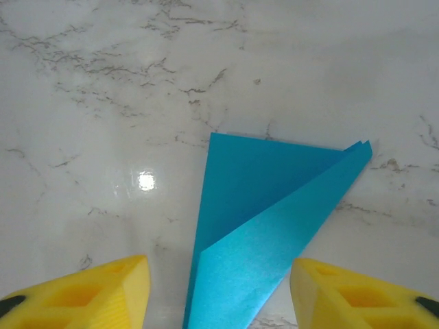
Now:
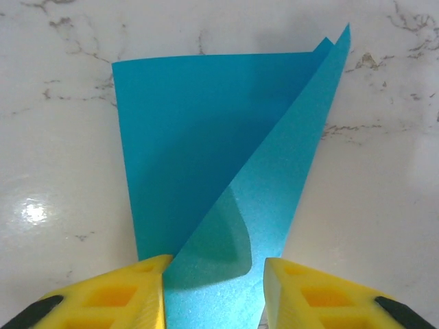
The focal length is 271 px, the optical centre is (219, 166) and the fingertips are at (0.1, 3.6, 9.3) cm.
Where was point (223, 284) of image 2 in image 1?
[235, 278]
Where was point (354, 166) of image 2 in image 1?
[359, 238]
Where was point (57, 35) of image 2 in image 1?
[190, 108]
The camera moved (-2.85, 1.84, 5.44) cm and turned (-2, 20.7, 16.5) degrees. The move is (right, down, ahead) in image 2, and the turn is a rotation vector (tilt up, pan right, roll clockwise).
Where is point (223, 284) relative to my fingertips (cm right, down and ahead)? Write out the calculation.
Same point in image 1: (235, 278)
Lens distortion: small
Corrected for the turn = (235, 278) rotated by (2, -20.7, -16.5) degrees = (167, 275)
Shift in x = 167 − 223 = -56 px
Pixels from centre = 167 − 219 = -52 px
Depth = (focal length × move right − pixels from centre × move ahead) ÷ shift = (271 × (-2.85) − (-52) × 5.44) ÷ (-56) = (-772.35 − (-282.88)) ÷ (-56) = -489.47 ÷ (-56) = 8.7 cm
Right of the camera = (x − centre x) × depth ÷ focal length = (223 − 219) × 8.7 ÷ 271 = 0.1 cm
Down from the camera = (y − centre y) × depth ÷ focal length = (284 − 166) × 8.7 ÷ 271 = 3.8 cm
Offset = (right, down, depth) − fingertips = (0.1, 3.8, 8.7) − (0.1, 3.6, 9.3) = (0.0, 0.2, -0.6) cm
Between the fingers? yes
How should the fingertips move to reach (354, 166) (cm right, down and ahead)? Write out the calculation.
Same point in image 1: (359, 238)
Lens distortion: small
Corrected for the turn = (359, 238) rotated by (2, -20.7, -16.5) degrees = (262, 196)
Shift in x = 262 − 354 = -92 px
Pixels from centre = 262 − 219 = 43 px
Depth = (focal length × move right − pixels from centre × move ahead) ÷ shift = (271 × (-2.85) − 43 × 5.44) ÷ (-92) = (-772.35 − 233.92) ÷ (-92) = -1006.27 ÷ (-92) = 10.9 cm
Right of the camera = (x − centre x) × depth ÷ focal length = (354 − 219) × 10.9 ÷ 271 = 5.4 cm
Down from the camera = (y − centre y) × depth ÷ focal length = (166 − 166) × 10.9 ÷ 271 = 0.0 cm
Offset = (right, down, depth) − fingertips = (5.4, 0.0, 10.9) − (0.1, 3.6, 9.3) = (5.3, -3.6, 1.6) cm
Between the fingers? no
